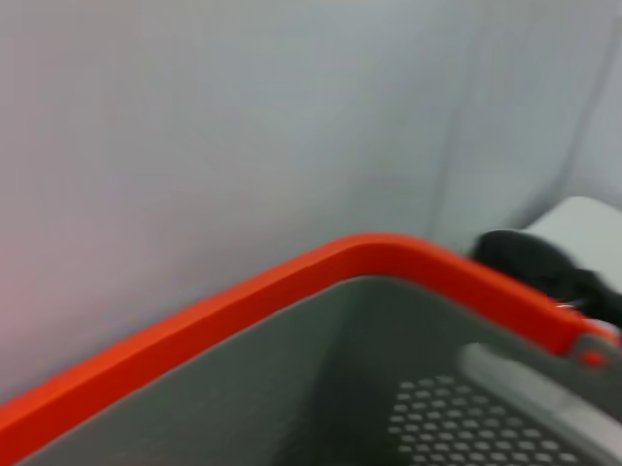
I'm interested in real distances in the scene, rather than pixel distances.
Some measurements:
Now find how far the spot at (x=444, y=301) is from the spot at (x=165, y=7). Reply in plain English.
It's about 202 millimeters.
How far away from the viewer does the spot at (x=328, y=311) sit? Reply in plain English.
About 348 millimeters from the camera.
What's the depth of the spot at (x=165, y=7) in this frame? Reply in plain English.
About 237 millimeters.
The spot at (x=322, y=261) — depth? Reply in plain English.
That's 324 millimeters.
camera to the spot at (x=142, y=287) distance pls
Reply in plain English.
Maybe 299 millimeters.
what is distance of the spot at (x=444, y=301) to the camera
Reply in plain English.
Looks like 345 millimeters.
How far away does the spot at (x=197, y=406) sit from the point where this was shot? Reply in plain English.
I'd estimate 307 millimeters.
